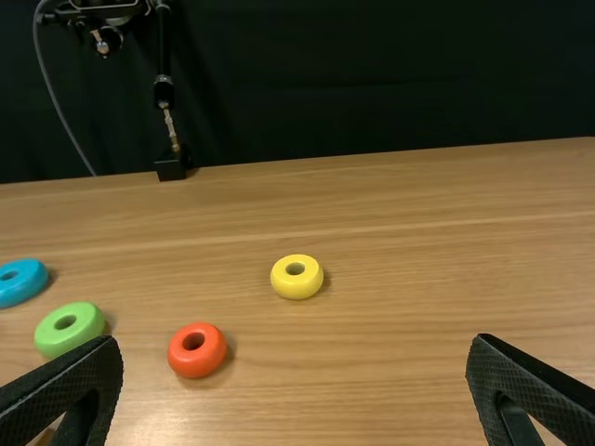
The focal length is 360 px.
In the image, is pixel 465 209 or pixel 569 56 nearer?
pixel 465 209

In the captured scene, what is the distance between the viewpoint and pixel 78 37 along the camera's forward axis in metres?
0.48

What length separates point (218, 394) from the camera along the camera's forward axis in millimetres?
255

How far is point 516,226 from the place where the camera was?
0.39 metres

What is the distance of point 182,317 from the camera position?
32.5 centimetres

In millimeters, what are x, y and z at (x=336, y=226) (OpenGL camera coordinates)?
(52, -2, -426)

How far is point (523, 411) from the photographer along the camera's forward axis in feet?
0.24

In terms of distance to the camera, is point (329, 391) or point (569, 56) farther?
point (569, 56)

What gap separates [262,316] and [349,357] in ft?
0.28

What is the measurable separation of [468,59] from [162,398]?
669mm

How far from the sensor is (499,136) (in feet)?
2.22

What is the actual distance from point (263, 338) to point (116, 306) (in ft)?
0.51

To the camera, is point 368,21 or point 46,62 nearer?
point 368,21

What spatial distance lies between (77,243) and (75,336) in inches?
7.82

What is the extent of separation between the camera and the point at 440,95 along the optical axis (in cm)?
64.4

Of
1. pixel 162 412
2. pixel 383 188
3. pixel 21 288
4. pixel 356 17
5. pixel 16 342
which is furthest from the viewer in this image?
pixel 356 17

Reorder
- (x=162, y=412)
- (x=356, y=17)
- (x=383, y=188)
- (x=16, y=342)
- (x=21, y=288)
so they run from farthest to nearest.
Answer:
(x=356, y=17), (x=383, y=188), (x=21, y=288), (x=16, y=342), (x=162, y=412)

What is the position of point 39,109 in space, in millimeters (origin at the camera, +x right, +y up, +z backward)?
(-484, 222, -685)

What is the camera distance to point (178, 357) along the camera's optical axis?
262 millimetres

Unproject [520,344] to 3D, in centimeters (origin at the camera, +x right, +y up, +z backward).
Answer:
(16.9, -8.9, -26.4)

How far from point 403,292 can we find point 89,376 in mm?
283

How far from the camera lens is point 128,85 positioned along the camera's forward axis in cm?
65.5

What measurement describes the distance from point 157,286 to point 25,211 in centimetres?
34.1
